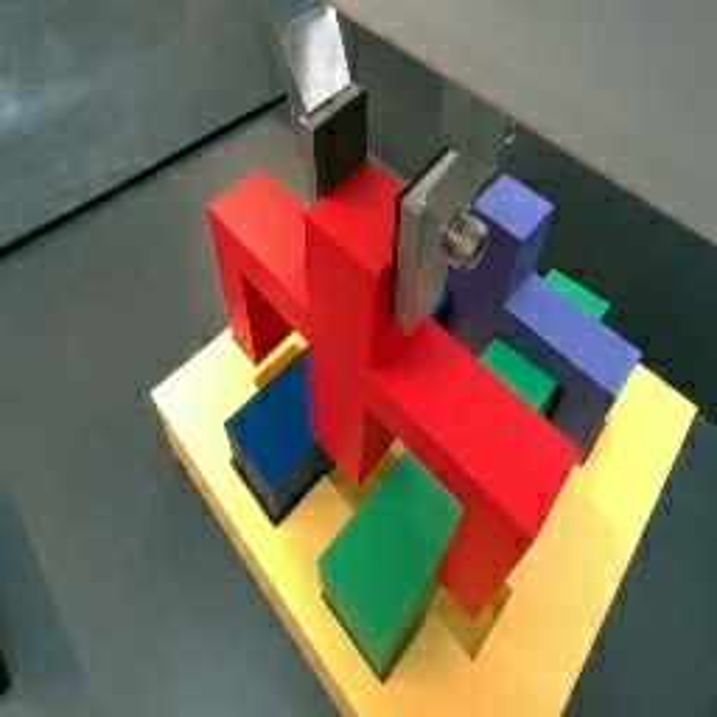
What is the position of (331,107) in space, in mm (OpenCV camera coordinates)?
(-5, -54, 125)

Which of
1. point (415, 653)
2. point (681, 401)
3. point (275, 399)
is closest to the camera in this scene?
point (415, 653)

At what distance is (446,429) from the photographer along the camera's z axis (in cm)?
13.6

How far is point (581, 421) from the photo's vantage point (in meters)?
0.226

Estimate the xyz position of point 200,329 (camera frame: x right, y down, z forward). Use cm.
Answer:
(-11.9, -1.7, 34.5)

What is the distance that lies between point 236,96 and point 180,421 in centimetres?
34.1

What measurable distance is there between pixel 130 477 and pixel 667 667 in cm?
33.0

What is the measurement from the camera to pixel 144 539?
0.265 m

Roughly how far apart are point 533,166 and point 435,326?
0.837 ft

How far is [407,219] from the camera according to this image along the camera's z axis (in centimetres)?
10.9

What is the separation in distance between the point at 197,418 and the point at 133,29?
0.351 m

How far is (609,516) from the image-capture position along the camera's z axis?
224 millimetres

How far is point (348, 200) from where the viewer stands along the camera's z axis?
134 millimetres

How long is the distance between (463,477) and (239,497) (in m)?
0.131

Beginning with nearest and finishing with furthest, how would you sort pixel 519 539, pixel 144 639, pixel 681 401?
pixel 519 539 → pixel 144 639 → pixel 681 401

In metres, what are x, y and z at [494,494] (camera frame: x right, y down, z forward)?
(0.042, 0.030, 0.127)

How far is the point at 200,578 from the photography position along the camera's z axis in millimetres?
255

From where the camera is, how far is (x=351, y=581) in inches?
6.75

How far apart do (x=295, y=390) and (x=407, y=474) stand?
6.5cm

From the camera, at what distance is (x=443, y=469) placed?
5.44 inches

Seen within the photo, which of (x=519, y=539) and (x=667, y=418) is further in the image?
(x=667, y=418)

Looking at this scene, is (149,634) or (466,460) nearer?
(466,460)

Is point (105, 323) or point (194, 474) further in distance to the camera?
point (105, 323)
